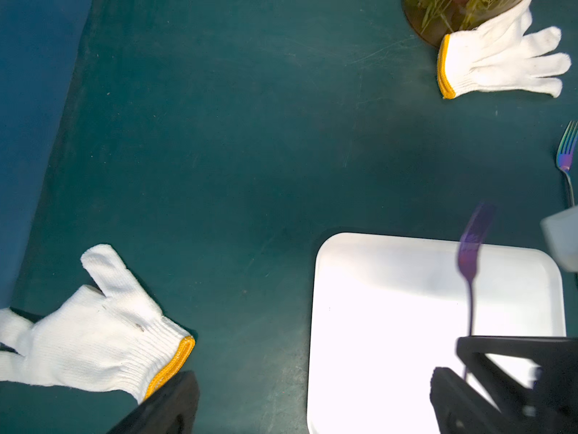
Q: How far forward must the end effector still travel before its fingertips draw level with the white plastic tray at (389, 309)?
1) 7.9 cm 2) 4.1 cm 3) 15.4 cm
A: 3
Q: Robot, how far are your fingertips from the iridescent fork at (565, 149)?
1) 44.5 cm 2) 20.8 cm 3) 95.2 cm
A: 1
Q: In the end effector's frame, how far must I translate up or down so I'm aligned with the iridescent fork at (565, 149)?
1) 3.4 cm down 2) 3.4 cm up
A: 2
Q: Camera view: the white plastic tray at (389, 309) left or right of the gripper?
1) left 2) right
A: 2
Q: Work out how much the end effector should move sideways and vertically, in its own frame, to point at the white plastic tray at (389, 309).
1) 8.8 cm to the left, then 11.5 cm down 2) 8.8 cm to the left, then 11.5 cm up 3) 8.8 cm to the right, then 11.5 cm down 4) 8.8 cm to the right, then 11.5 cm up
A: 3
